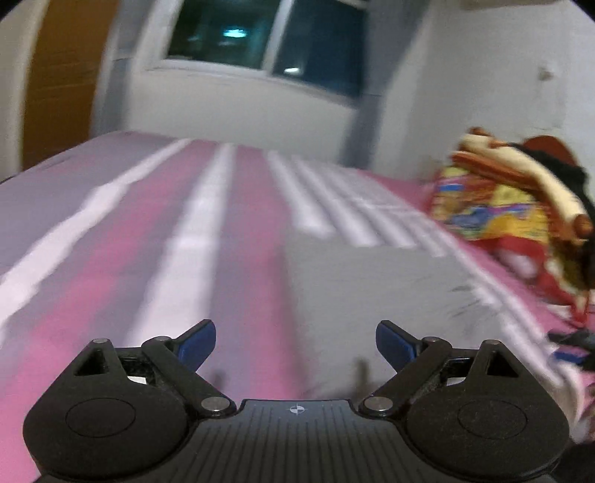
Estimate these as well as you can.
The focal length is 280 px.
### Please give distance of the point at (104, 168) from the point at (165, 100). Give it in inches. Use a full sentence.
The straight-line distance between the point at (104, 168) and the point at (165, 100) is 52.3 in.

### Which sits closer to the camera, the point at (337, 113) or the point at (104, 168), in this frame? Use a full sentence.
Of the point at (337, 113) and the point at (104, 168), the camera is closer to the point at (104, 168).

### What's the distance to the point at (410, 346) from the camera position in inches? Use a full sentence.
From the lens, the point at (410, 346) is about 4.0 in away.

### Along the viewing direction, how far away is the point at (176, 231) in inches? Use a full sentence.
Measured from the camera, the point at (176, 231) is 13.7 in away.

